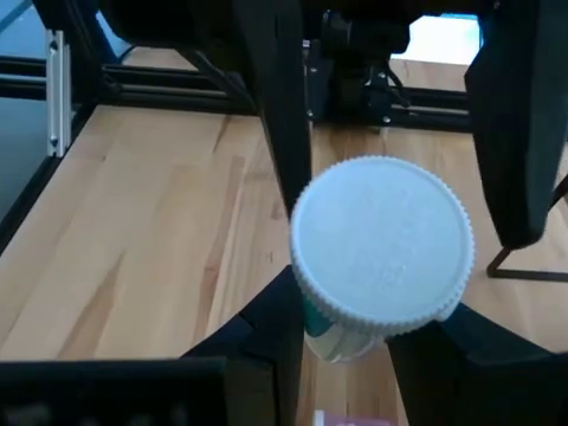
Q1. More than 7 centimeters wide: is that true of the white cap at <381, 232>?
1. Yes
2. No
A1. 2. No

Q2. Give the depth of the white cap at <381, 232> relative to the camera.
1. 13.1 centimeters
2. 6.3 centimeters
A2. 2. 6.3 centimeters

